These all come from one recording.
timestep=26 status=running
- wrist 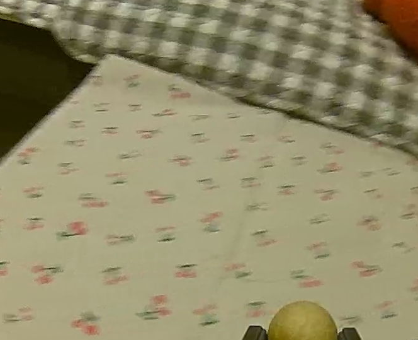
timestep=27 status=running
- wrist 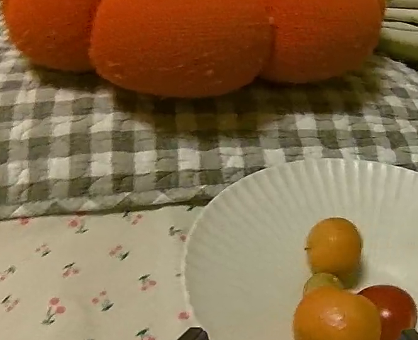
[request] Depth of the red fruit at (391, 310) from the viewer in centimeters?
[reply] 21.5
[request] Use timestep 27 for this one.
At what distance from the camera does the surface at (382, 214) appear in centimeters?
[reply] 29.9
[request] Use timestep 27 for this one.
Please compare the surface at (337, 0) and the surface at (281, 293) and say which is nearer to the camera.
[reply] surface at (281, 293)
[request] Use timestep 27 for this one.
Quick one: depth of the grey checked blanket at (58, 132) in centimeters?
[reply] 33.3
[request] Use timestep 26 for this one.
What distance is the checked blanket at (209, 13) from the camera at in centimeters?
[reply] 45.4
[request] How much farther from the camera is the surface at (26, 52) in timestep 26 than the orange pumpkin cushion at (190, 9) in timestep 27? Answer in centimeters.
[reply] 18.9
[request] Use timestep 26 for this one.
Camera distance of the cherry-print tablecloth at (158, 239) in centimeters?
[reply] 30.2
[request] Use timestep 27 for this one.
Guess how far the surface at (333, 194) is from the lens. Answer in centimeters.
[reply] 30.9
